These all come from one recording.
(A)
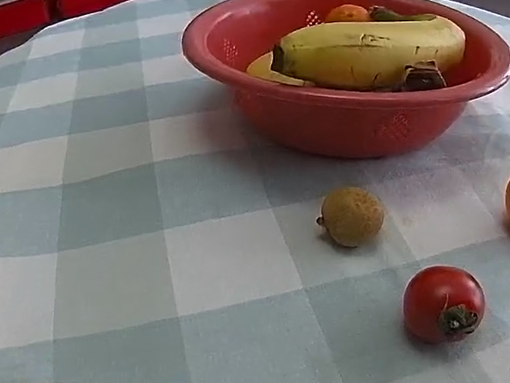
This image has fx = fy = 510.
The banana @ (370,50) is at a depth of 8.7 inches.
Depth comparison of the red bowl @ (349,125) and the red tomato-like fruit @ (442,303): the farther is the red bowl.
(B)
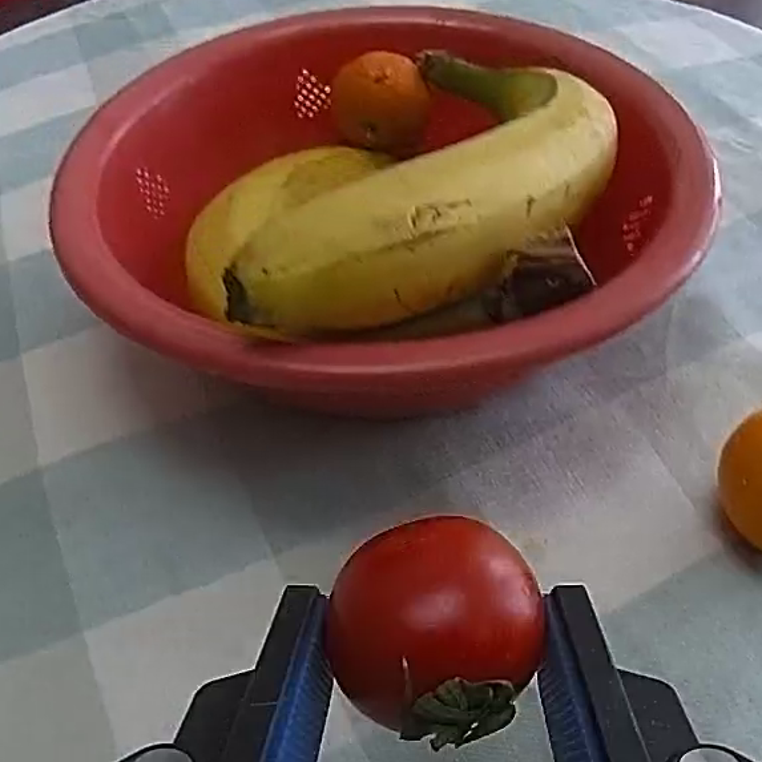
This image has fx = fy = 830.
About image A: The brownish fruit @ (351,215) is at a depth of 8.7 inches.
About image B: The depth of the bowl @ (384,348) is 6.8 inches.
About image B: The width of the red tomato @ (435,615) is 1.2 inches.
